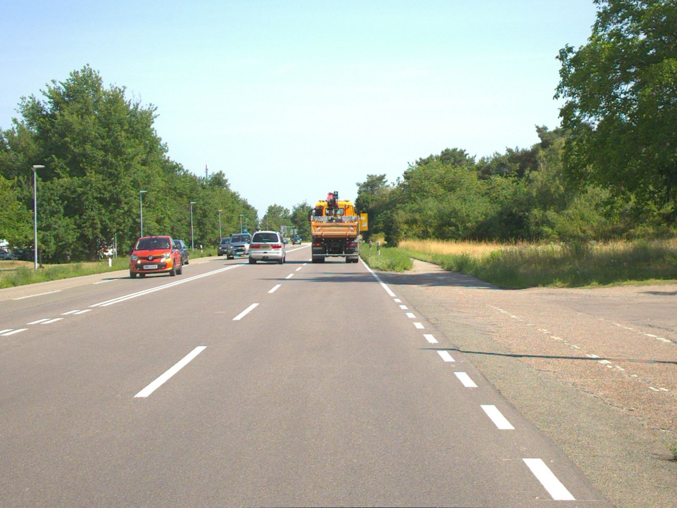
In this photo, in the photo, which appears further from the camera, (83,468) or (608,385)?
(608,385)

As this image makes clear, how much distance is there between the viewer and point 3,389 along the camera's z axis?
14031mm

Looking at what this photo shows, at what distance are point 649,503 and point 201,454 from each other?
10.5ft

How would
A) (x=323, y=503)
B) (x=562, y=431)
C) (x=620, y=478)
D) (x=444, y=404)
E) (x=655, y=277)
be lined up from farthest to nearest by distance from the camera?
1. (x=655, y=277)
2. (x=444, y=404)
3. (x=562, y=431)
4. (x=620, y=478)
5. (x=323, y=503)

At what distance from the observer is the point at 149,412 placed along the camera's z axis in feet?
40.2

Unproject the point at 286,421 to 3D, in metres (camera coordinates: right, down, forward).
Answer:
(-0.42, 1.35, 11.73)

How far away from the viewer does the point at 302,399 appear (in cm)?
1319

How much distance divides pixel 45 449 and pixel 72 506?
2316 mm

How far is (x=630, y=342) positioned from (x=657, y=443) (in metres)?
10.4

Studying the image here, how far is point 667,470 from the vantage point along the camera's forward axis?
9.59 metres

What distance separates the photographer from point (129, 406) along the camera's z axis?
12.7 m

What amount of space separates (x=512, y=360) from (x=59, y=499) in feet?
33.5

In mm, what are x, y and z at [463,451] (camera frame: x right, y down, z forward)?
(869, 1363, 10077)

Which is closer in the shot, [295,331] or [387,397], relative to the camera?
[387,397]

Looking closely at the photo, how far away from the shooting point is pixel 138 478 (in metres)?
9.03

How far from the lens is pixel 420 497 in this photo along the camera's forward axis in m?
8.27

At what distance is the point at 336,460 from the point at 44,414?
3430 millimetres

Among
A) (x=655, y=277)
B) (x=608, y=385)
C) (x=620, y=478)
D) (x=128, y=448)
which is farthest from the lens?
(x=655, y=277)

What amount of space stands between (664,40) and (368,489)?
3539 centimetres

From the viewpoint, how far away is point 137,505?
808 cm

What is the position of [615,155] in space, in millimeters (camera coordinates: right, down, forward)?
(8382, -2955, 43773)

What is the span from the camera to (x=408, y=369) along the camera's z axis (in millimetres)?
16079

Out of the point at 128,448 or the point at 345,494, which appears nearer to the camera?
the point at 345,494
